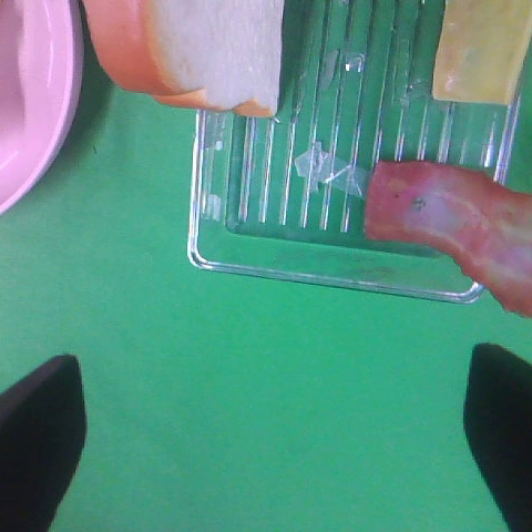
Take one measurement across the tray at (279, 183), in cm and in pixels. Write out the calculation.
Real size: about 15.9 cm
Edges: (196, 118), (508, 159)
Apparent size = sqrt((508 - 196)^2 + (159 - 118)^2) = 315 px
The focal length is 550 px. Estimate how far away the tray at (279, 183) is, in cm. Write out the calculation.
Distance from the camera = focal length * real size / apparent size = 550 * 15.9 / 315 = 27.8 cm
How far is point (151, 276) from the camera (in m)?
0.318
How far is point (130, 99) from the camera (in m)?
0.295
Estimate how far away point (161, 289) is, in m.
0.319
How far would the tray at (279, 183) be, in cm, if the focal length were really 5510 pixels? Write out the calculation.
Distance from the camera = focal length * real size / apparent size = 5510 * 15.9 / 315 = 278.1 cm
